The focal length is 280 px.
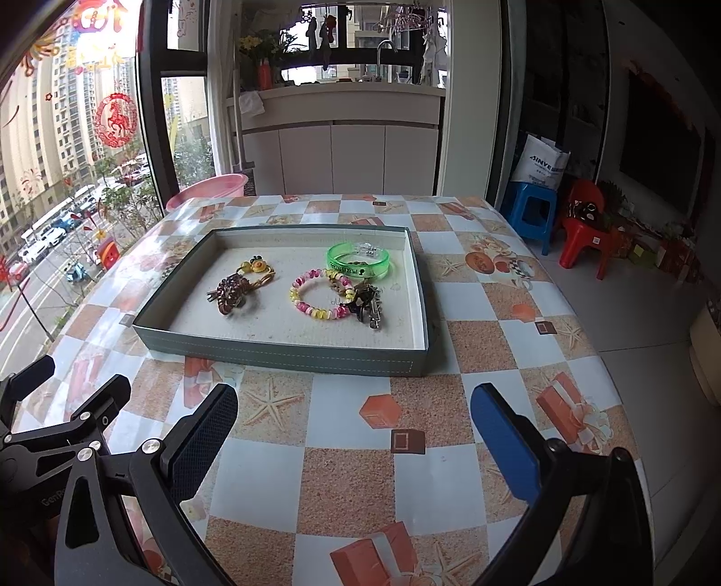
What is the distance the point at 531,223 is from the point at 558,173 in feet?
1.272

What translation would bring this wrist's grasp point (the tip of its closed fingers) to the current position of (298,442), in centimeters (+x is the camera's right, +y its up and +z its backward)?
(-4.2, -6.3, -5.6)

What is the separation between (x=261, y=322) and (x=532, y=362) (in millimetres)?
277

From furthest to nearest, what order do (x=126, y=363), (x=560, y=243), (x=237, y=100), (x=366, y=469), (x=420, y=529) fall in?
1. (x=560, y=243)
2. (x=237, y=100)
3. (x=126, y=363)
4. (x=366, y=469)
5. (x=420, y=529)

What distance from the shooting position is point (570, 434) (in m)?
0.167

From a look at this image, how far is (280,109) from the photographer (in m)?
1.158

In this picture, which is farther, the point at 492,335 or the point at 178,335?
the point at 492,335

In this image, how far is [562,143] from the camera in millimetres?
1210

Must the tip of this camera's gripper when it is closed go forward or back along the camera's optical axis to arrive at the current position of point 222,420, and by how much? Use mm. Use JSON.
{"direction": "back", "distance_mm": 37}

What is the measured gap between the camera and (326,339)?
25.6cm

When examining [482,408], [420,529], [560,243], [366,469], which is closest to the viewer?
[482,408]

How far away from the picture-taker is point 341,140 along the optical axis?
1.297 meters

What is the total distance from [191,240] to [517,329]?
0.505m

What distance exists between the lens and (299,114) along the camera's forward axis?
1185mm

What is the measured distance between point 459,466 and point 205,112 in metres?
1.855

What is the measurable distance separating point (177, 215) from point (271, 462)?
556 millimetres

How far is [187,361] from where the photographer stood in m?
0.236

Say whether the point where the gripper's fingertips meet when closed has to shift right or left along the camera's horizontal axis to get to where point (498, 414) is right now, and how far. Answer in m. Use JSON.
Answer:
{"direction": "right", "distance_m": 0.049}

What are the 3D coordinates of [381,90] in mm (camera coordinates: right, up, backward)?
(142, 1092, -1075)

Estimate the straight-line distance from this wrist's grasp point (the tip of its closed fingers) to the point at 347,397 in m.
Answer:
0.093

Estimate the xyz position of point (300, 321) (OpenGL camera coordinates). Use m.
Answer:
(-0.053, -0.013, -0.273)

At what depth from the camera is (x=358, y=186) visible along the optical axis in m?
1.486

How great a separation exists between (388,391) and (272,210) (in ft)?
1.383

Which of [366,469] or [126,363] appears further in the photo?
[126,363]

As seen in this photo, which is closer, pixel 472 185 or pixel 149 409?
pixel 149 409

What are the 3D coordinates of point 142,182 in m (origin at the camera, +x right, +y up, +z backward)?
(-1.003, 0.597, -0.934)

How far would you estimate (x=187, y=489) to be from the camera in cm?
6.1
